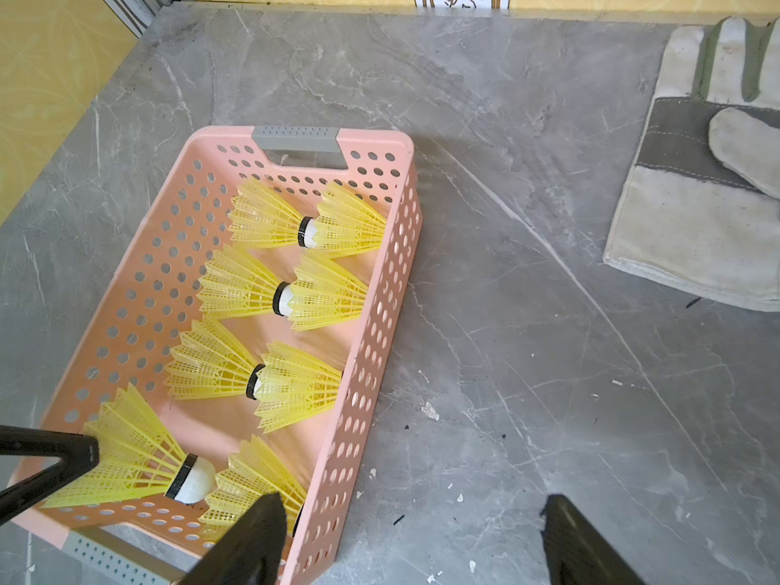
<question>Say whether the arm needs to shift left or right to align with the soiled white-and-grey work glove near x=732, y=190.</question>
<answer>Going by the photo, right.</answer>
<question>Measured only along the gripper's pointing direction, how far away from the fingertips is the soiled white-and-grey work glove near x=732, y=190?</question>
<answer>Approx. 22.9 cm.</answer>
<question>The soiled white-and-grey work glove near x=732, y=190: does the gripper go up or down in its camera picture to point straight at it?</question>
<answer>Shift up, then it points at the soiled white-and-grey work glove near x=732, y=190.</answer>
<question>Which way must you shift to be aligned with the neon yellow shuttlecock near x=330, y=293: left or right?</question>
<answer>Left, no doubt.</answer>
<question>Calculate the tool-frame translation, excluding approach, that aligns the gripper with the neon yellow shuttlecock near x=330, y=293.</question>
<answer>Aligning the claw with the neon yellow shuttlecock near x=330, y=293 in the tool frame takes 6.0 cm left and 2.9 cm down.</answer>
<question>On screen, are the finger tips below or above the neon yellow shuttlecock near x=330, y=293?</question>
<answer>In the image, the finger tips are below the neon yellow shuttlecock near x=330, y=293.</answer>
